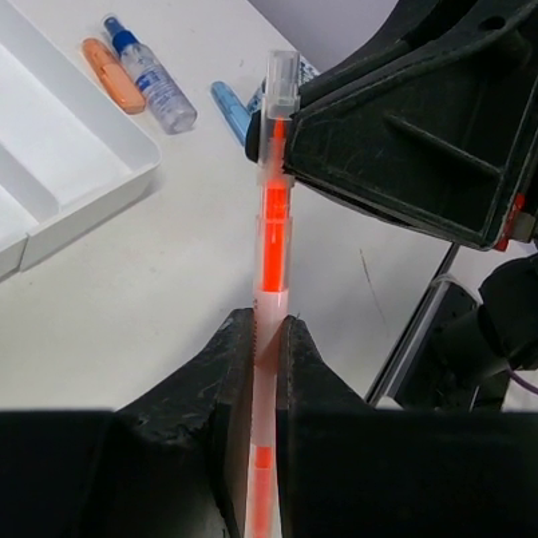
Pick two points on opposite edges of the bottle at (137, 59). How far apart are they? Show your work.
Real size ≈ 13.1 cm
Opposite edges: (109, 17), (186, 130)
Size in pixels = √((186 - 109)² + (130 - 17)²) = 137 px
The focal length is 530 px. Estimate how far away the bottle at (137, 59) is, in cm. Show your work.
Distance = focal length × real size / size in pixels = 530 × 13.1 / 137 = 50.7 cm
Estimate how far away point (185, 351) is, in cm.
37.8
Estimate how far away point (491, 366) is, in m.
0.48
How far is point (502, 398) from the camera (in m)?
0.55
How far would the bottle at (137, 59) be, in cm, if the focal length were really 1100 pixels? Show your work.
Distance = focal length × real size / size in pixels = 1100 × 13.1 / 137 = 105.2 cm
